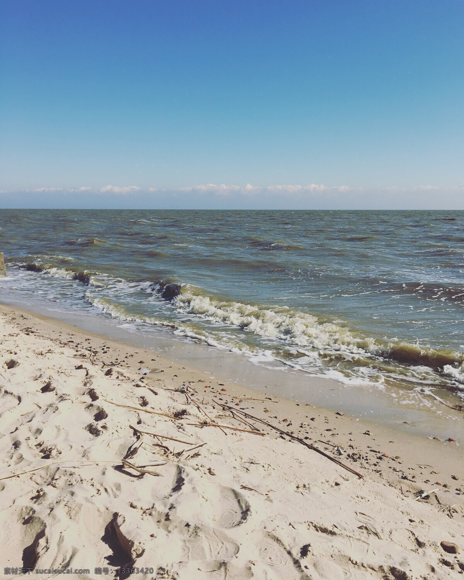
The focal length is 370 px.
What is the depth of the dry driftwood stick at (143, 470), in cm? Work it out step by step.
Edges: (121, 461), (159, 476)
True span ~ 34.2 cm
Apparent span = sqrt((159 - 121)**2 + (476 - 461)**2) = 41 px
Depth = focal length * true span / apparent span = 370 * 34.2 / 41 = 308.6 cm
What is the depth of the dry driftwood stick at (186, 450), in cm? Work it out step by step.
Edges: (175, 456), (205, 442)
True span ~ 30.8 cm
Apparent span = sqrt((205 - 175)**2 + (456 - 442)**2) = 33 px
Depth = focal length * true span / apparent span = 370 * 30.8 / 33 = 345.3 cm
